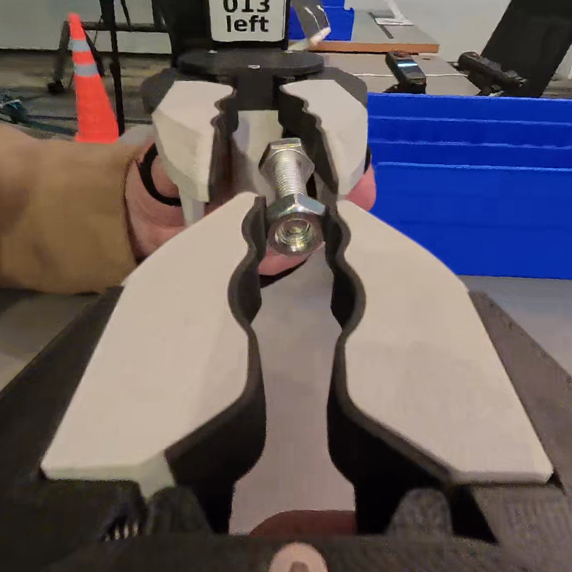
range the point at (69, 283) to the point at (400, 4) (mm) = 5081
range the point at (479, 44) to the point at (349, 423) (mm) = 5490
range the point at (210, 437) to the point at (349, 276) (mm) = 43
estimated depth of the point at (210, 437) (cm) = 7.1
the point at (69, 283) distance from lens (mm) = 348
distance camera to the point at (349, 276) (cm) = 9.9
